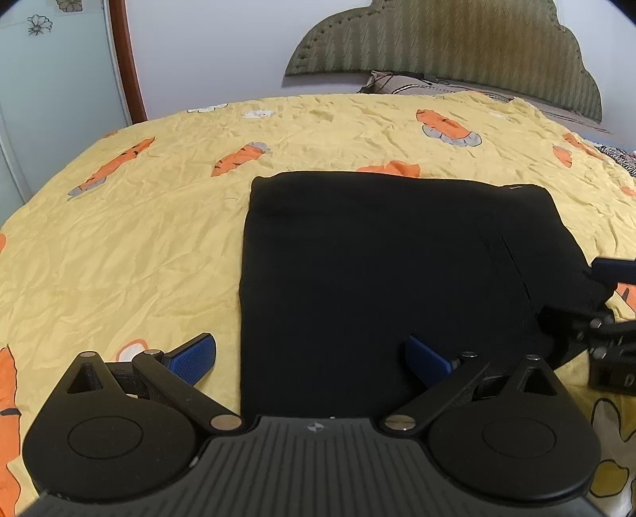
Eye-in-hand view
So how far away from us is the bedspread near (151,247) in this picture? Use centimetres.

23.1

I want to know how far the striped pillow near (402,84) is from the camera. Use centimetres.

89.3

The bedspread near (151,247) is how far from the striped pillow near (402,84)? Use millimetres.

1029

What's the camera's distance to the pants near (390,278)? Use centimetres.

16.5

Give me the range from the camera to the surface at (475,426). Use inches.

2.1

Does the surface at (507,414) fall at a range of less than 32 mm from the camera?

no

